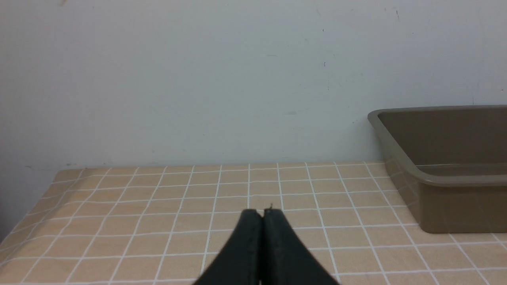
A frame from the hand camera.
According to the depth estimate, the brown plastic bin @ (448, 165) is 56.9 centimetres from the camera.
